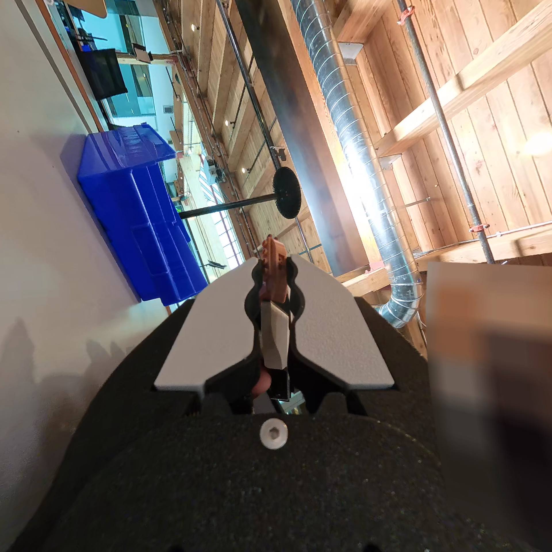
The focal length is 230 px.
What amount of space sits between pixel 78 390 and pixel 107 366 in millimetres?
46

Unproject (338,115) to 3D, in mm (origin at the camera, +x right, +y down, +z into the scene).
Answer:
(560, -1446, 2085)

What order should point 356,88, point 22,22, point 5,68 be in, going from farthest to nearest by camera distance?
point 356,88, point 22,22, point 5,68

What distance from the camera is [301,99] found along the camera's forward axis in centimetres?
260.7

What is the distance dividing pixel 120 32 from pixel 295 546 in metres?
7.917

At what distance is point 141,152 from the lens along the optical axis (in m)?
0.285

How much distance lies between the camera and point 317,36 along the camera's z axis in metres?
2.058

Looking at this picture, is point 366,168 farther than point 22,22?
Yes

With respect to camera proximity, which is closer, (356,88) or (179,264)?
(179,264)

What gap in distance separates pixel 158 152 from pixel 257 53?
3143 millimetres

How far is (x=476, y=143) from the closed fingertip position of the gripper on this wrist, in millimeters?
2697

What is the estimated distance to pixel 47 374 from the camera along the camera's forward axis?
0.093m

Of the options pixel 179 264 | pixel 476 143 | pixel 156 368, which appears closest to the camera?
pixel 156 368

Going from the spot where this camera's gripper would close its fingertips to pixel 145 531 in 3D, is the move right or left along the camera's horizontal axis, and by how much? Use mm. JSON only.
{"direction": "left", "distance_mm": 20}

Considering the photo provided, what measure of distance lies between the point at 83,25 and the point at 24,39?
269.96 inches

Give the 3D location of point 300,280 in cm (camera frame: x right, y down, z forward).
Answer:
(1.1, 0.2, 10.5)

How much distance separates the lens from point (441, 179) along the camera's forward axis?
226.2 centimetres

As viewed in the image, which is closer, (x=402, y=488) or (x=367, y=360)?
(x=402, y=488)

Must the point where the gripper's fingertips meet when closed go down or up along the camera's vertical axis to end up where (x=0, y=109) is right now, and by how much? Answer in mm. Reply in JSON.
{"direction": "up", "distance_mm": 86}

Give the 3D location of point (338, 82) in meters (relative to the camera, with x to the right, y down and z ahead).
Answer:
(0.555, -1.705, 2.046)

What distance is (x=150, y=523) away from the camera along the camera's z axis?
39 mm

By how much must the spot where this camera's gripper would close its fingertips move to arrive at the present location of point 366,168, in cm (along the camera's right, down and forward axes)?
(80.1, -94.3, 189.9)

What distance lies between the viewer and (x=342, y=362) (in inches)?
2.72

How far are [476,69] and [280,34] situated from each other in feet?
7.054

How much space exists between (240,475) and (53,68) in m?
0.529

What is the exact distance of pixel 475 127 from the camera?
75.45 inches

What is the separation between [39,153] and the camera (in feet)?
0.543
